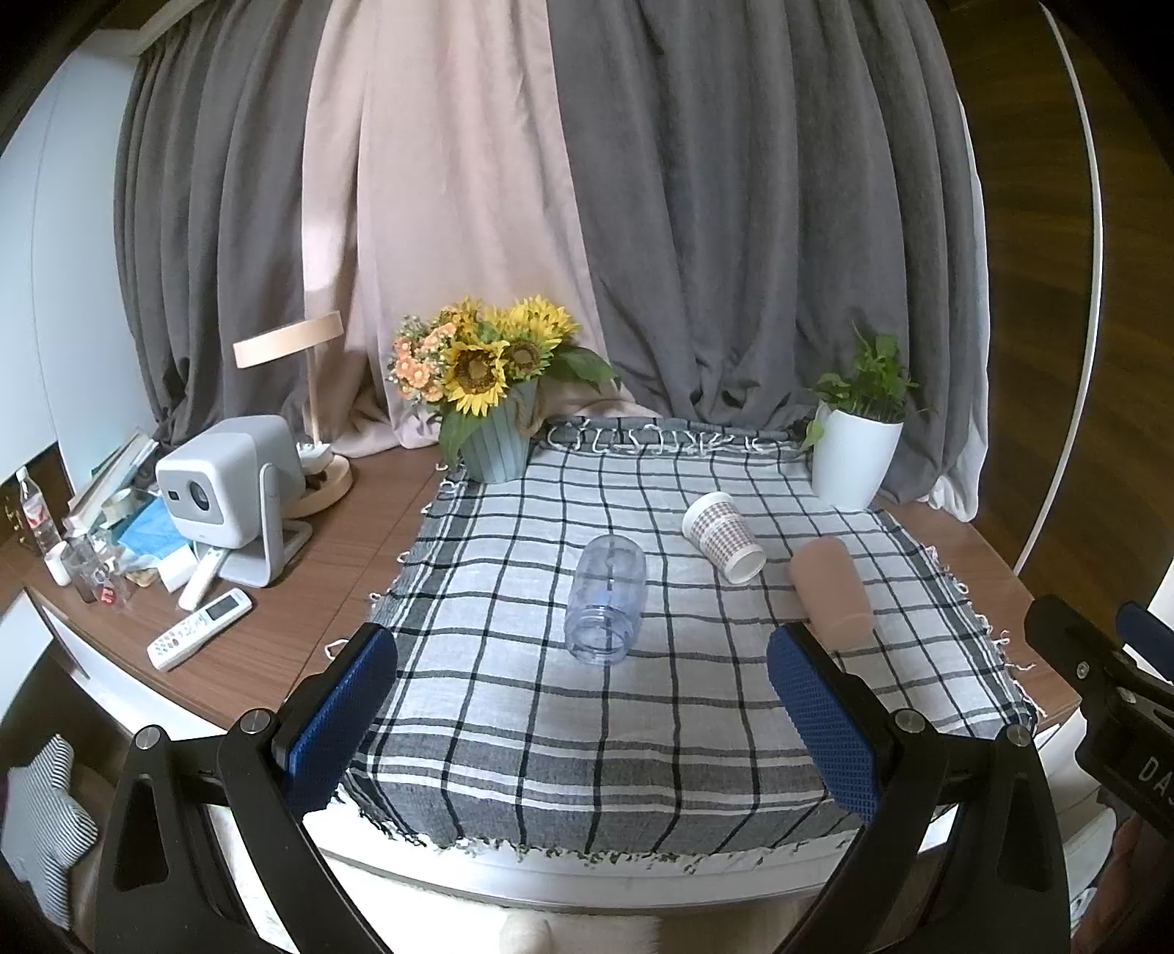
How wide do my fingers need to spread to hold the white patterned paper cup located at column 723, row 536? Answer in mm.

Around 62 mm.

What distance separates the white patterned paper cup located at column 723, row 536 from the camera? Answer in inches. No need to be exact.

Around 19 in.

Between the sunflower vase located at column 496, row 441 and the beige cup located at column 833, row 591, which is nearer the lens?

The beige cup.

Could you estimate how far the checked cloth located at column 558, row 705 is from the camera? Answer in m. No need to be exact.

Around 0.35 m.

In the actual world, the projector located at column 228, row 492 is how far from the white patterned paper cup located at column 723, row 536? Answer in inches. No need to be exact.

Around 22 in.

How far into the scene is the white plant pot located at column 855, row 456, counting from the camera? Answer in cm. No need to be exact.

Around 57 cm.

